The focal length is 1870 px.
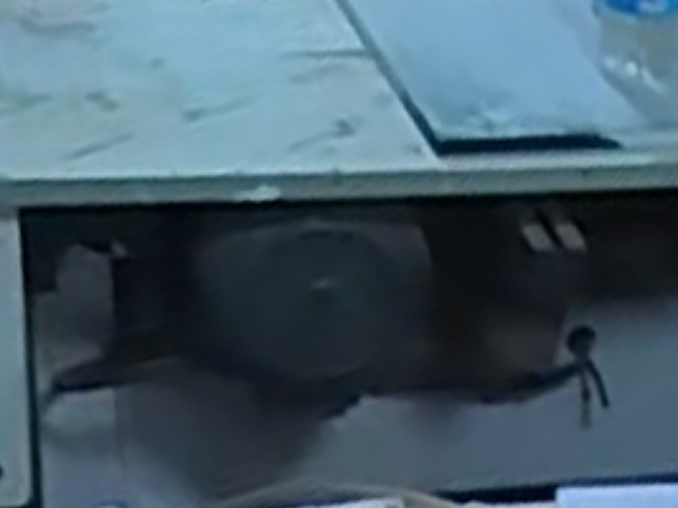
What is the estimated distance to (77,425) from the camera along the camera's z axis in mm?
1741

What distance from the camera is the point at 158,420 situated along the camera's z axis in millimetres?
1748

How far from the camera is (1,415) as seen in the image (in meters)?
1.290

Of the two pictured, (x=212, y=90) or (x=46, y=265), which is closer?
(x=212, y=90)

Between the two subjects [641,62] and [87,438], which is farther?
[87,438]

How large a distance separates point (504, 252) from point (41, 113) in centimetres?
33.0

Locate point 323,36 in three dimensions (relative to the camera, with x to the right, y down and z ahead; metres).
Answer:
(-0.011, -0.159, 1.378)

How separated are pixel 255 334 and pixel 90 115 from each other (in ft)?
0.663

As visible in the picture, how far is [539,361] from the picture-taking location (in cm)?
171.2

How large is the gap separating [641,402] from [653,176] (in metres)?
0.624

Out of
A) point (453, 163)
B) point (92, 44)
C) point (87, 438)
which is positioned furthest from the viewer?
point (87, 438)

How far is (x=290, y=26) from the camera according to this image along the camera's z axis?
1.375m

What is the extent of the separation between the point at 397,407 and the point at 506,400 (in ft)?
0.355

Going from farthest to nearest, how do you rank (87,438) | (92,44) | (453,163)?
(87,438)
(92,44)
(453,163)

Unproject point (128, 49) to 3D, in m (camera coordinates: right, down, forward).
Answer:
(-0.148, -0.145, 1.340)

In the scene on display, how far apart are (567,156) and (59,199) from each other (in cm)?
33.4

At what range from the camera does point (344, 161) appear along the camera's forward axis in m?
1.229

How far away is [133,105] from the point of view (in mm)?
1299

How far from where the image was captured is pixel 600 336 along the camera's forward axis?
1.790 meters

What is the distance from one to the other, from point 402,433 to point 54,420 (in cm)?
33.1

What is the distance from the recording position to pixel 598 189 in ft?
4.062

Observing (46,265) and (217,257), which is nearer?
(217,257)

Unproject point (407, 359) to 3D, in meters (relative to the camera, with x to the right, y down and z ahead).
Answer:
(0.062, 0.095, 1.692)
